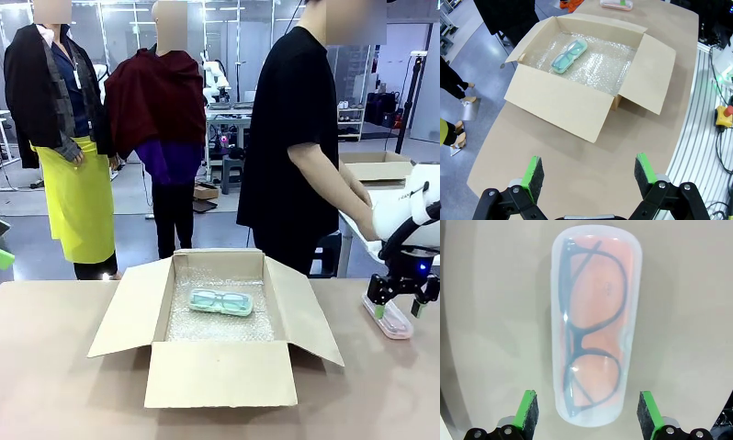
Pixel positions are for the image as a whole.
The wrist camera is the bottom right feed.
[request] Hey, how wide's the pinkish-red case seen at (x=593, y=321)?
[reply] approximately 6.8 centimetres
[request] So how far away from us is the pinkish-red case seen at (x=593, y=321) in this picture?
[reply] approximately 14.9 centimetres
